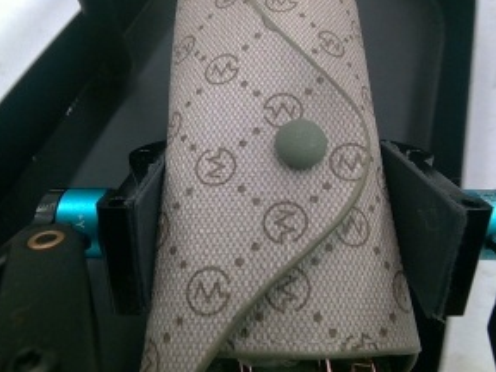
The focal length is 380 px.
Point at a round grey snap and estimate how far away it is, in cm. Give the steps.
Location: (302, 142)
Edges: (283, 161), (317, 126)
Size in pixels = √((317 - 283)² + (161 - 126)²) = 49 px
Physical size ≈ 1.0 cm
Distance = focal length · physical size / size in pixels = 380 · 1.0 / 49 = 7.8 cm
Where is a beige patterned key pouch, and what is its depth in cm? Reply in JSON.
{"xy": [281, 285], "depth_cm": 7.0}
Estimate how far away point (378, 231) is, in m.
0.079
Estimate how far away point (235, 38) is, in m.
0.091
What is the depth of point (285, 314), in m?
0.069
